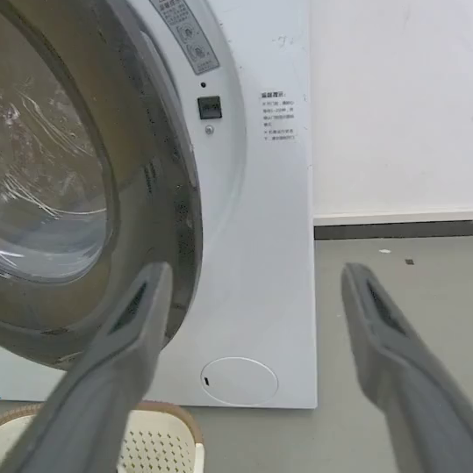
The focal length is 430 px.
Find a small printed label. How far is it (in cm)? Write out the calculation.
Position in the image: (275, 104)
Endpoints: (277, 90), (279, 140)
Span in pixels = √((279 − 277)² + (140 − 90)²) = 50 px
True span ≈ 4.6 cm
Distance from the camera = focal length × true span ÷ span in pixels = 430 × 4.6 ÷ 50 = 39.6 cm
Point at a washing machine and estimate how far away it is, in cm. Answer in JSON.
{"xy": [34, 91], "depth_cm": 46.6}
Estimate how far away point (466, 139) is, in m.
0.917
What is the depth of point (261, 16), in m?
0.363
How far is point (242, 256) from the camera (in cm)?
50.6
